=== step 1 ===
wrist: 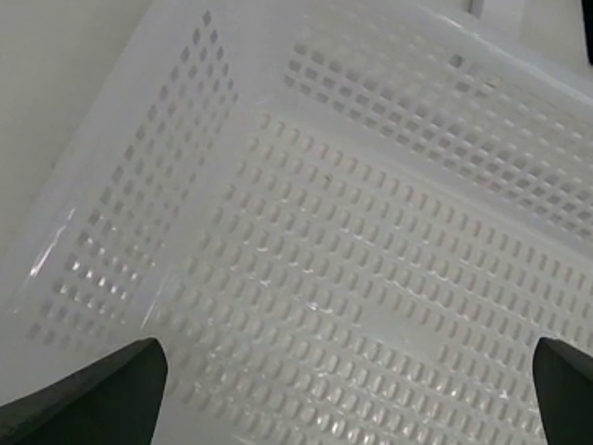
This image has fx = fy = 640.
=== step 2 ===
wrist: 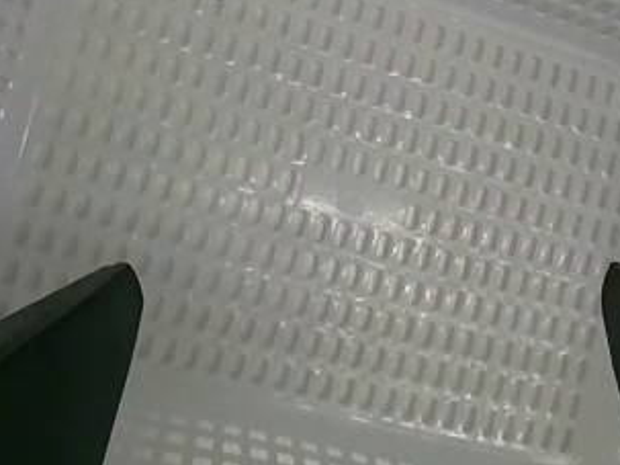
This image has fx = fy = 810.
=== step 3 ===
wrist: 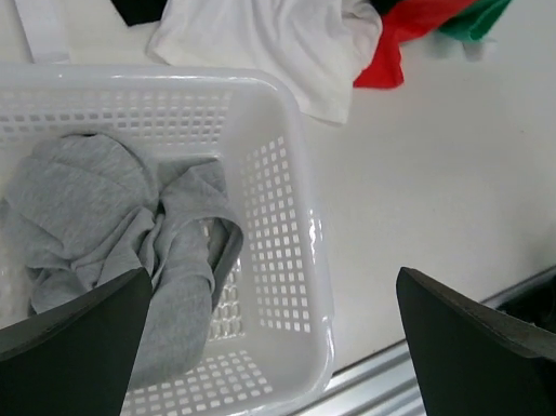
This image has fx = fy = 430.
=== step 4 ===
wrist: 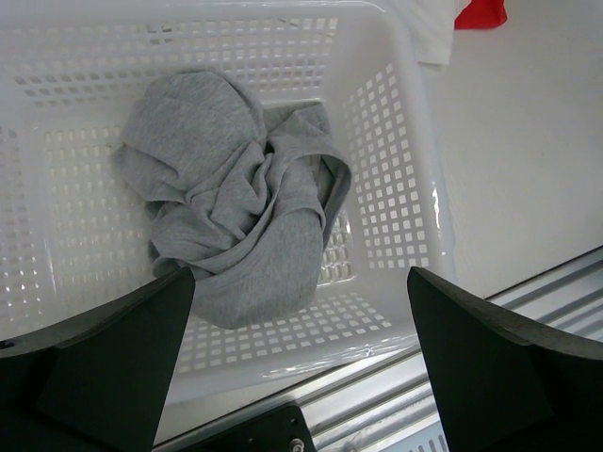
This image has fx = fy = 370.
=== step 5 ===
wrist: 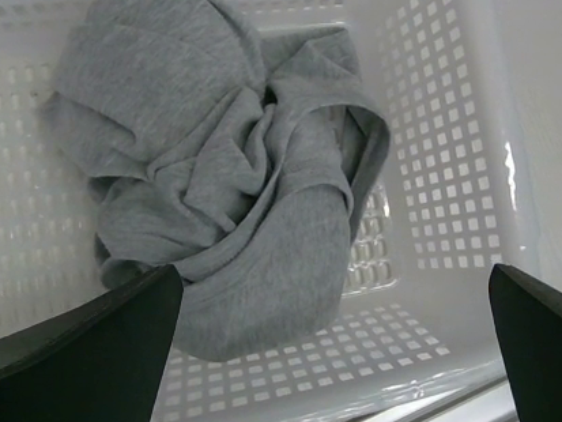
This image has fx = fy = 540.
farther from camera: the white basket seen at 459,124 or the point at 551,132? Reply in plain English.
In this photo, of the white basket seen at 459,124 and the point at 551,132, the more distant one is the point at 551,132.
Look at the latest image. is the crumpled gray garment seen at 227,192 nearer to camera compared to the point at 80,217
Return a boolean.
True
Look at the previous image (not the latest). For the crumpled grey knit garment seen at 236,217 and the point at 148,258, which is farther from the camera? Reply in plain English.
Of the pair the crumpled grey knit garment seen at 236,217 and the point at 148,258, the one farther out is the point at 148,258.
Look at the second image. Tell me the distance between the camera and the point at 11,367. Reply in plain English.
The point at 11,367 appears at a camera distance of 10.5 centimeters.
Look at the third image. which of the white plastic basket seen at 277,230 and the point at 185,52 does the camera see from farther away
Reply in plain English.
Given the white plastic basket seen at 277,230 and the point at 185,52, the farther one from the lens is the point at 185,52.
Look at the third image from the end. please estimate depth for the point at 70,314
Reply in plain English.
From the lens, the point at 70,314 is about 9.6 centimeters away.
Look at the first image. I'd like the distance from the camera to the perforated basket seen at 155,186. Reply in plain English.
Relative to the camera, the perforated basket seen at 155,186 sits at a depth of 31.4 centimeters.
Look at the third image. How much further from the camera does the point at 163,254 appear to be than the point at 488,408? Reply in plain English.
The camera's distance to the point at 163,254 is greater than its distance to the point at 488,408 by 23.0 centimeters.
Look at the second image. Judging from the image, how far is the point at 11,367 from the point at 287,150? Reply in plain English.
From the point at 11,367 to the point at 287,150 it is 24.2 centimeters.
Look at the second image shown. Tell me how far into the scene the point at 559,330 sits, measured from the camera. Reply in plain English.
The z-distance from the camera to the point at 559,330 is 35.8 centimeters.
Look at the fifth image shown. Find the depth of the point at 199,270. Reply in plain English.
The point at 199,270 is at a depth of 27.0 centimeters.
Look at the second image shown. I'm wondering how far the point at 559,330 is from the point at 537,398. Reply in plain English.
The Euclidean distance from the point at 537,398 to the point at 559,330 measures 3.2 centimeters.
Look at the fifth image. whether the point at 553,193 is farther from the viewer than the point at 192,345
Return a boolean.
True
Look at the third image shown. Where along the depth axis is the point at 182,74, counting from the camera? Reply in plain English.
The point at 182,74 sits 32.0 centimeters from the camera.
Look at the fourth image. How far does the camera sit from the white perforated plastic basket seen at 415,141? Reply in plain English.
From the lens, the white perforated plastic basket seen at 415,141 is about 27.7 centimeters away.
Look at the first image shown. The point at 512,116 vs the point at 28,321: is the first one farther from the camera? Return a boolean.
True
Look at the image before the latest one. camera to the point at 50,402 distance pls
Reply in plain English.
From where the picture was taken, the point at 50,402 is about 6.7 centimeters away.
